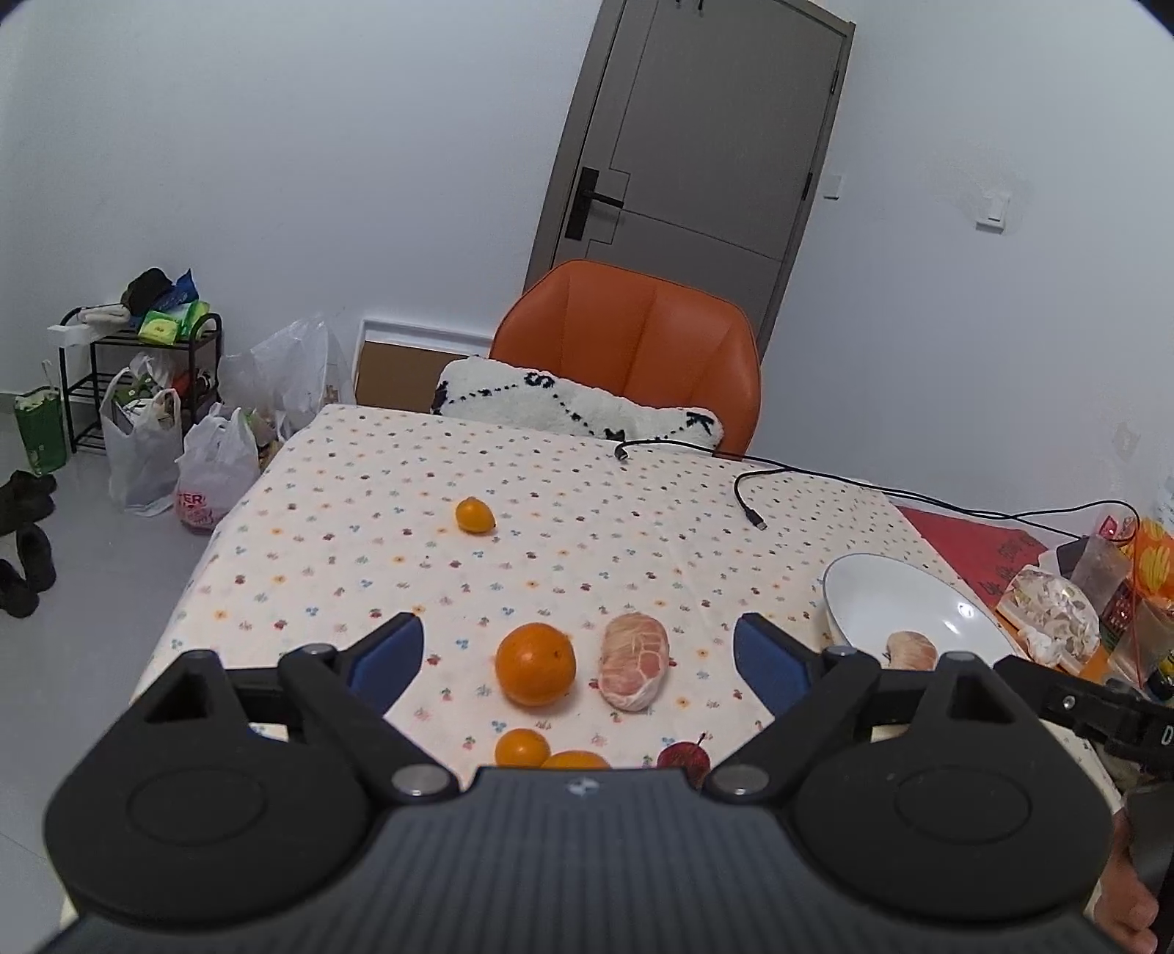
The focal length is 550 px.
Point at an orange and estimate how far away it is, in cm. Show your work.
Location: (536, 657)
Opposite edges: (494, 664), (575, 664)
Apparent size = 575 - 494 = 81 px
True size ≈ 4.0 cm
Depth = focal length * true size / apparent size = 550 * 4.0 / 81 = 27.2 cm
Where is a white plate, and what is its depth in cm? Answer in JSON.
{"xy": [878, 597], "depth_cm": 41.0}
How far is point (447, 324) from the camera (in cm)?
166.2
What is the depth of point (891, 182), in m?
1.226
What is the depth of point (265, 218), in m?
1.355
